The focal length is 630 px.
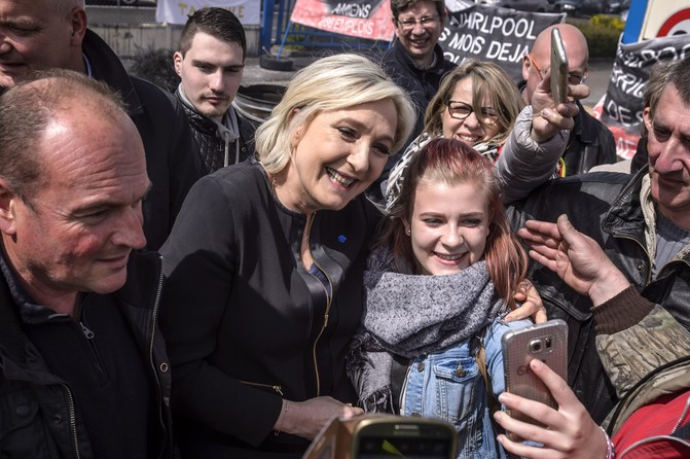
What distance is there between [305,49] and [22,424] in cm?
1219

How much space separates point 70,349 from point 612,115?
6.20 m

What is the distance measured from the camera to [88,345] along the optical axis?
1627 mm

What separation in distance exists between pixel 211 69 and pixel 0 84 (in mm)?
1252

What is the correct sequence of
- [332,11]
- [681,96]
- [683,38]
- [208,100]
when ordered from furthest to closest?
[332,11], [683,38], [208,100], [681,96]

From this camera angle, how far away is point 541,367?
144cm

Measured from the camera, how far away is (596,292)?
1.95 m

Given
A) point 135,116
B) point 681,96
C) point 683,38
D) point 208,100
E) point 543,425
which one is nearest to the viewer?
point 543,425

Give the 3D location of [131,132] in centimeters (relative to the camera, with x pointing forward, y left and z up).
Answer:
(158, 53, 24)

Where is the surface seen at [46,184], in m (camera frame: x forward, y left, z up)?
(1.44, 0.67, 0.10)

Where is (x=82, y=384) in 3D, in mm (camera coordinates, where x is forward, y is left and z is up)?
(1575, 642, -379)

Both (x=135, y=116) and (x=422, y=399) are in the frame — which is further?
(x=135, y=116)

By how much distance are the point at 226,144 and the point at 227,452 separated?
199cm

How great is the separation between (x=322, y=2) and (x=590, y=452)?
1045cm

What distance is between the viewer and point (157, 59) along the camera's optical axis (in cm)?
506

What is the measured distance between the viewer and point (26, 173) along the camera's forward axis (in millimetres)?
1438

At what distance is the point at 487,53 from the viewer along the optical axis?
24.6 ft

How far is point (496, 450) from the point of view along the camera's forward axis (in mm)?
2105

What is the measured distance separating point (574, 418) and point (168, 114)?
2.06 meters

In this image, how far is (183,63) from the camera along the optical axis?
3.55m

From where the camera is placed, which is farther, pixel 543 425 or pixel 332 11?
pixel 332 11

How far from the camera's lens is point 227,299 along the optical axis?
1.85 metres
